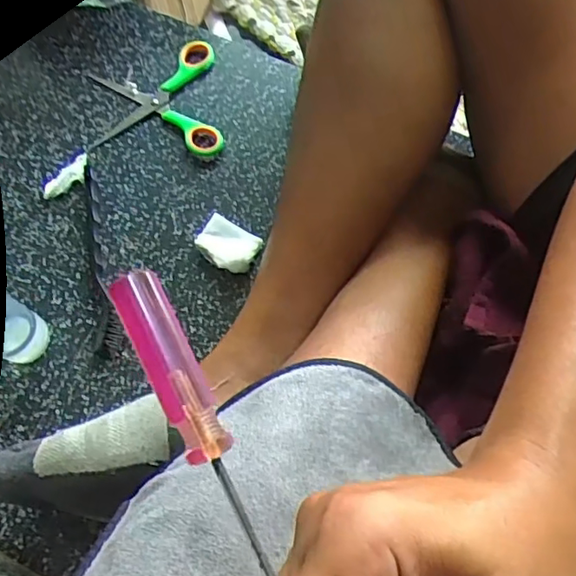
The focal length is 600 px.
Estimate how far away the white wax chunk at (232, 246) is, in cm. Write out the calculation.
Edges: (201, 230), (253, 261)
Real size parallel to the image plane ≈ 5.3 cm
Apparent size = sqrt((253 - 201)^2 + (261 - 230)^2) = 61 px
Depth = focal length * real size / apparent size = 600 * 5.3 / 61 = 52.1 cm
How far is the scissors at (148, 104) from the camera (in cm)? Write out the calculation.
Edges: (84, 149), (222, 148)
Real size parallel to the image plane ≈ 13.1 cm
Apparent size = sqrt((222 - 84)^2 + (149 - 148)^2) = 138 px
Depth = focal length * real size / apparent size = 600 * 13.1 / 138 = 57.0 cm
